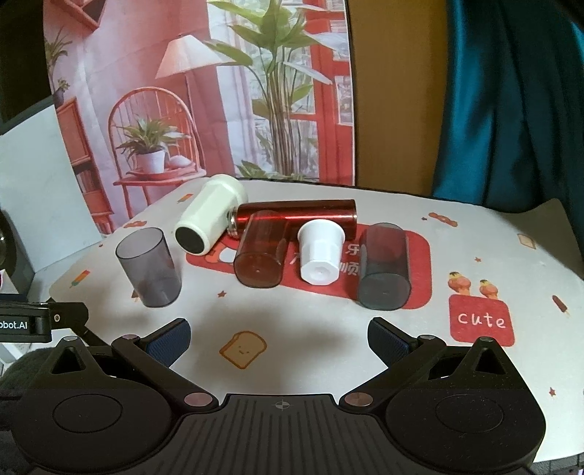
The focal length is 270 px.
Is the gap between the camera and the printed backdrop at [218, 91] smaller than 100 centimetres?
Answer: yep
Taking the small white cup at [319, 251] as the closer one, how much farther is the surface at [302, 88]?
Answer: 32.9 centimetres
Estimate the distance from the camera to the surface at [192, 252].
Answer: 42.4 centimetres
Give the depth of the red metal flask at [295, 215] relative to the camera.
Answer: 39.8 centimetres
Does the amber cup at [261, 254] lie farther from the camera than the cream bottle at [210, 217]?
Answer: nope
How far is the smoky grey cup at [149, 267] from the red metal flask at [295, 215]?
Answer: 21.7 centimetres
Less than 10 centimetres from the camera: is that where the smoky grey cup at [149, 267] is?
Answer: nope
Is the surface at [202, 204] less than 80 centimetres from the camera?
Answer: yep
